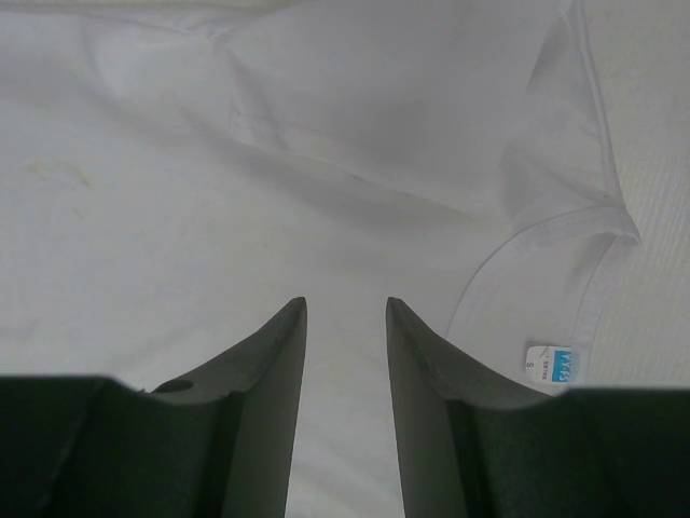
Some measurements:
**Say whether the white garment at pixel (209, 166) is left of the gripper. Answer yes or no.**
Yes

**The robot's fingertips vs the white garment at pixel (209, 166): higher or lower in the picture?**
Lower

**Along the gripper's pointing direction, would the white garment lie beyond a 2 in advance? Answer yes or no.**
Yes

